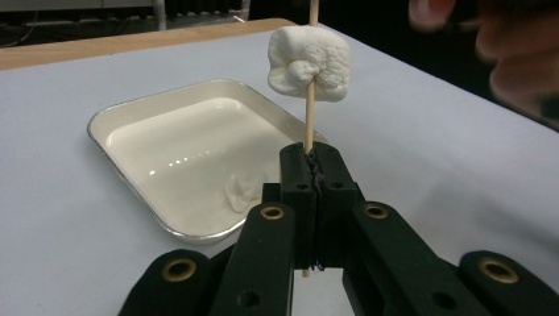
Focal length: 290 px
| Euclidean distance the top marshmallow at <309, 54> to the shallow white tray at <194, 134> | 17 cm |
| gripper opening for the top marshmallow | 3 cm |
| camera depth of the shallow white tray | 25 cm |
| lens-to-top marshmallow distance | 11 cm |
